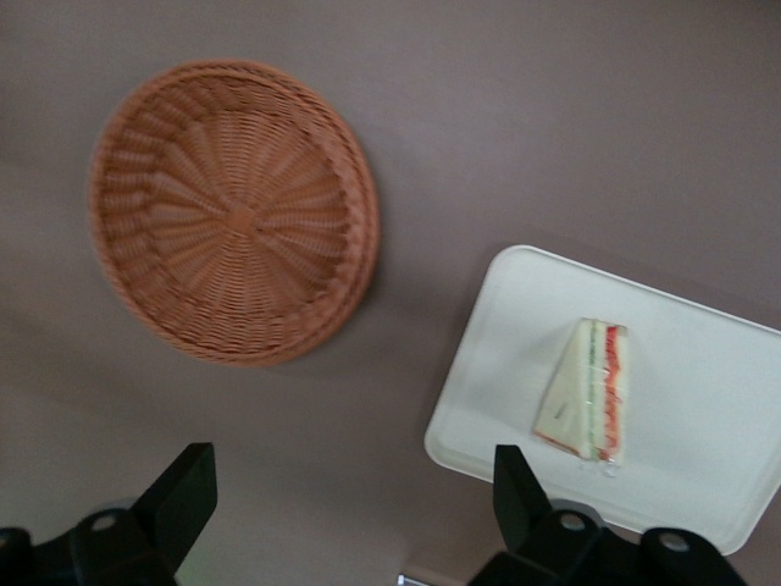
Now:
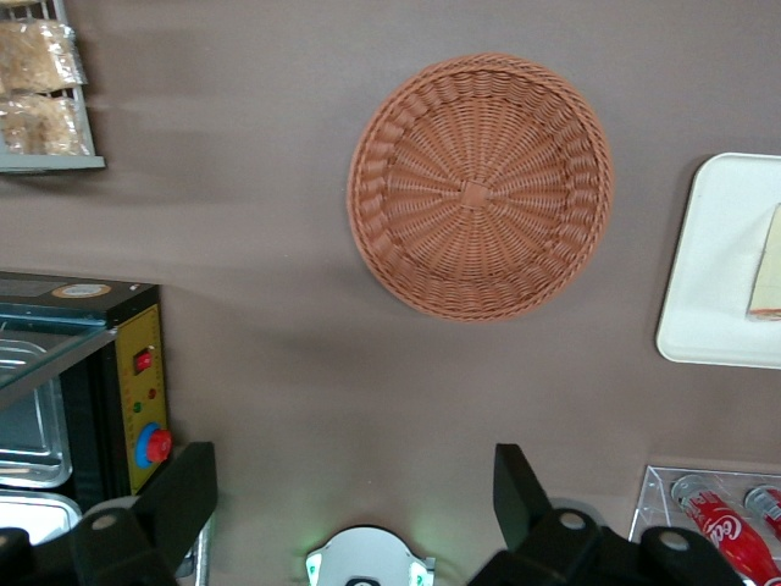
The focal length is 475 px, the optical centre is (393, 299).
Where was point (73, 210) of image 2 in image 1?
out of view
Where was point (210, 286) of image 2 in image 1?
out of view
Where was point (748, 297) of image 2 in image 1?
[535, 414]
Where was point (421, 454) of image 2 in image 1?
hidden
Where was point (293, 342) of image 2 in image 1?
[35, 331]
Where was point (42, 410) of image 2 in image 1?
out of view
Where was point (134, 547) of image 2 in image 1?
on the gripper
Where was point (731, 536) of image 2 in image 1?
out of view
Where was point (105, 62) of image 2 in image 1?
out of view
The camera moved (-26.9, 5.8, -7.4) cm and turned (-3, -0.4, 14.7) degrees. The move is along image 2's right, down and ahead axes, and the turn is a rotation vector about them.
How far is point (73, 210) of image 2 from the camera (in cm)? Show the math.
Same point in image 1: out of view, so can't triangulate
Estimated depth ≈ 60.3 cm
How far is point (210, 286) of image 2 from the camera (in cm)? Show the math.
Same point in image 1: out of view, so can't triangulate
Estimated depth ≈ 62.6 cm
